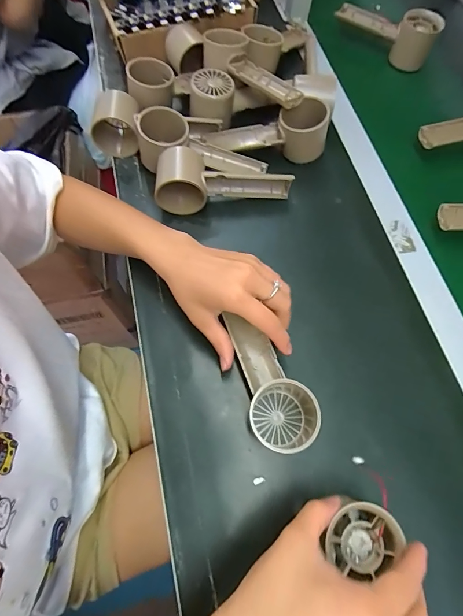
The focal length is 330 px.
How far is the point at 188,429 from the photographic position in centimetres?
32.4

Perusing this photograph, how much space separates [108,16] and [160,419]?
55.4 cm

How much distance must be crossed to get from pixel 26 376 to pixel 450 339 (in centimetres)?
40.4

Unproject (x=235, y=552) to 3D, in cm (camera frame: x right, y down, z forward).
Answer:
(0.4, 20.5, 27.9)

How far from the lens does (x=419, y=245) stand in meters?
0.397

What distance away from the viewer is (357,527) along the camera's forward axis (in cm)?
24.5

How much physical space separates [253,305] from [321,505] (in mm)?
155

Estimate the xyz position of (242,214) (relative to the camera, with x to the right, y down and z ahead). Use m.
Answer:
(0.013, -0.116, 0.412)

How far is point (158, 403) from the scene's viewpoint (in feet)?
1.076

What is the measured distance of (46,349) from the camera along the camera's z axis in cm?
32.5

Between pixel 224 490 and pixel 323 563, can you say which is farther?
pixel 224 490

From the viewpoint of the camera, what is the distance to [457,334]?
0.354 meters

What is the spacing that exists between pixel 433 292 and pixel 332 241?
0.410 ft

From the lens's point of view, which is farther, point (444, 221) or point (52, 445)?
point (444, 221)

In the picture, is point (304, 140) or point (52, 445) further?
point (304, 140)

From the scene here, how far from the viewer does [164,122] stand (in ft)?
1.267

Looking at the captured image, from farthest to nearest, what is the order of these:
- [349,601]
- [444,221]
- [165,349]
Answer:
[444,221]
[165,349]
[349,601]

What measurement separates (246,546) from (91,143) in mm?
849

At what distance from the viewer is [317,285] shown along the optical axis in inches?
14.50

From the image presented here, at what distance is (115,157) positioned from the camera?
0.432m

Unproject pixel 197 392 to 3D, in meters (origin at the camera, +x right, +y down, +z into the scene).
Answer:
(-0.035, 0.084, 0.334)

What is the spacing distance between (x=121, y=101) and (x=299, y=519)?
0.482 m

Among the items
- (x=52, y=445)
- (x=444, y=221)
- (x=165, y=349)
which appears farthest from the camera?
(x=444, y=221)
